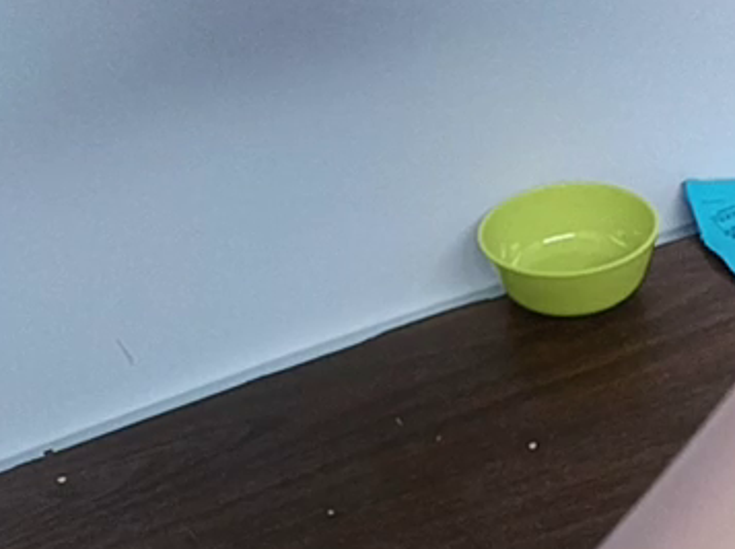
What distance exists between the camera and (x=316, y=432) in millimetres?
399

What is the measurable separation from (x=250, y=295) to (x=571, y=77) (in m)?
0.26

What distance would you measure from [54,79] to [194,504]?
0.865ft

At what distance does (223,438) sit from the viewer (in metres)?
0.42

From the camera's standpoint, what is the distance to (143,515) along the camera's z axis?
38.0 centimetres

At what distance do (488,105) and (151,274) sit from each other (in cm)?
24.5

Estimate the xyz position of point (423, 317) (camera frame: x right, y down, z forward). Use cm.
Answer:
(3.8, 2.9, 46.6)

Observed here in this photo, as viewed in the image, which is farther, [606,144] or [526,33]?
[606,144]

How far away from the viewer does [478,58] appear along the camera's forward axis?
419mm

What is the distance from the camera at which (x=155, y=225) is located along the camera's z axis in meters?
0.43

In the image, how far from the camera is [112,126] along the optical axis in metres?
0.40

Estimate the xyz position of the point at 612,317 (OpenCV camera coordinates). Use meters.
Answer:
(0.152, 0.025, 0.412)

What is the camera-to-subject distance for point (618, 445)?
0.33 metres

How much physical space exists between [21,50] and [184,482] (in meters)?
0.28

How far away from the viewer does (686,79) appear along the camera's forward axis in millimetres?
443

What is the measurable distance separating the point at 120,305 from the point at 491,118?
0.900 ft

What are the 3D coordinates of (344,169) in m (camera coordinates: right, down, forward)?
(-0.015, -0.067, 0.440)

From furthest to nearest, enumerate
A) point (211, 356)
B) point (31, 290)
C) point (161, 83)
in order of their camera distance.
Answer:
point (211, 356) → point (31, 290) → point (161, 83)

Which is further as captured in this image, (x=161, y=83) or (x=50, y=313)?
(x=50, y=313)

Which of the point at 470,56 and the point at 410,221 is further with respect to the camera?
the point at 410,221

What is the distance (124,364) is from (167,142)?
16.4 cm

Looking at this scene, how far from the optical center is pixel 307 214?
449 mm

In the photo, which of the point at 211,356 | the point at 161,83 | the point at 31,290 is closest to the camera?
the point at 161,83
